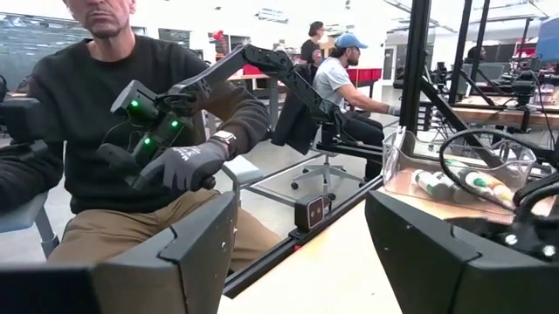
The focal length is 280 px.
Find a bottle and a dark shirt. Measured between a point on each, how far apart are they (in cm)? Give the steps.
Bottle: pixel (430, 183), depth ≈ 57.5 cm
Dark shirt: pixel (79, 83), depth ≈ 59.9 cm
Gap across the image ≈ 76.4 cm
Depth gap = 59.9 − 57.5 = 2.4 cm
Total distance = √(gap across the image² + depth gap²) = √(76.4² + 2.4²) = 76.4 cm
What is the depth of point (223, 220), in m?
0.086
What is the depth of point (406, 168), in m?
0.616
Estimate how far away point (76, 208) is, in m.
0.686
